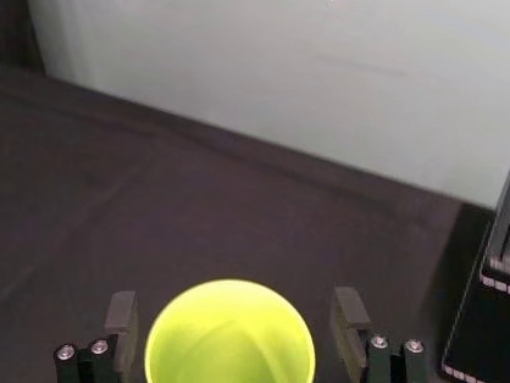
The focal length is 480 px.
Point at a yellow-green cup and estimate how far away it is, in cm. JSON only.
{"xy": [229, 342], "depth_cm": 21.6}
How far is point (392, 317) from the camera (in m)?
0.288
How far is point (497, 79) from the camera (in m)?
0.544
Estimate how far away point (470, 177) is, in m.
0.628
